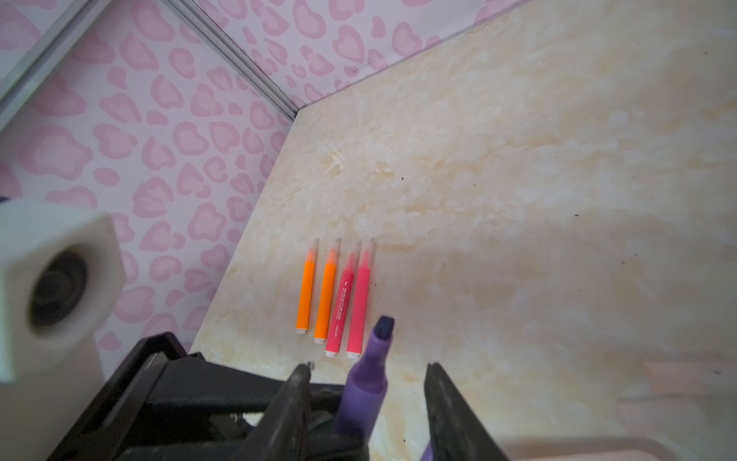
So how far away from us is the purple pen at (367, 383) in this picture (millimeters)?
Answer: 90 mm
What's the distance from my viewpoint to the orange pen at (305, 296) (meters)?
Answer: 0.371 m
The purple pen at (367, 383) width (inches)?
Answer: 0.5 in
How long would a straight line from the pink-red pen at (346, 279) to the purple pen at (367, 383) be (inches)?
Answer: 9.7 in
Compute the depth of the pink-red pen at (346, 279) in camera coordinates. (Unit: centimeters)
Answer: 33.6 cm
